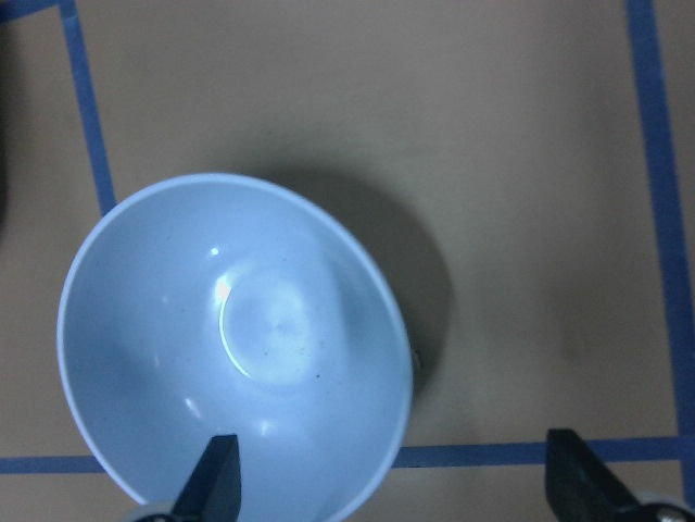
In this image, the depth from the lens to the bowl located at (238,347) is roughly 22.6 centimeters.
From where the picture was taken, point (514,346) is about 20.3 centimeters away.
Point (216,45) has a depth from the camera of 21.5 centimeters.
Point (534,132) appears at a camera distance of 18.9 centimeters.
